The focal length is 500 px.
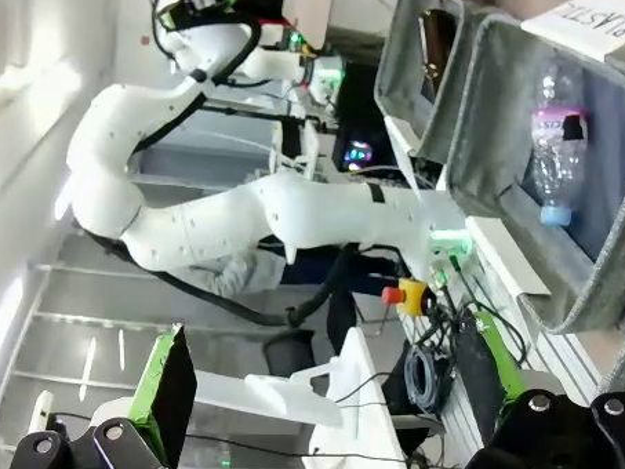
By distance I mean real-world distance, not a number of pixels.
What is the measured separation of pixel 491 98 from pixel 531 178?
0.322 ft

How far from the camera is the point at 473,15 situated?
0.521m

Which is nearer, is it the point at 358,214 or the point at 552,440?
the point at 552,440

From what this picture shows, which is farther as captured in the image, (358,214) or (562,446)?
(358,214)

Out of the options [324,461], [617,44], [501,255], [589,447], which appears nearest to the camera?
[589,447]

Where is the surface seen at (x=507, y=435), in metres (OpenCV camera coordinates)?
(0.040, 0.041, 0.093)

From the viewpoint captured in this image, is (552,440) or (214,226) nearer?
(552,440)

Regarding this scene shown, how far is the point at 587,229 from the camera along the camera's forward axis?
425 millimetres

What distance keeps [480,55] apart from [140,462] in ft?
1.697

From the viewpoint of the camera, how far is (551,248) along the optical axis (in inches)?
17.85

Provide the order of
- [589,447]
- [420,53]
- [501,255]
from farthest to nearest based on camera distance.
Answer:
[420,53], [501,255], [589,447]

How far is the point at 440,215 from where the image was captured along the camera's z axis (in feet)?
2.736

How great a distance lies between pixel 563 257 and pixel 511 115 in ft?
0.557

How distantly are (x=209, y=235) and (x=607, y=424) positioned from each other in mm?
733

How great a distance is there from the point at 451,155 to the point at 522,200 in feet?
0.310

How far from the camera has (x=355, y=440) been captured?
3.376 feet

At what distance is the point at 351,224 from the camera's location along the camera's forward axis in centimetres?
80.7

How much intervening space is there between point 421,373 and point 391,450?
0.165 meters

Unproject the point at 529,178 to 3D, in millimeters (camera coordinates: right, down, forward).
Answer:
(230, -58, 499)

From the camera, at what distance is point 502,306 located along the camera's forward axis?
716mm

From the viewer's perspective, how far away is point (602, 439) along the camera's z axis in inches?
3.42

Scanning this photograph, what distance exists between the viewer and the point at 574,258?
0.425m

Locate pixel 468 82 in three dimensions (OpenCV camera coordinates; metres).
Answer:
(0.167, -0.161, 0.503)
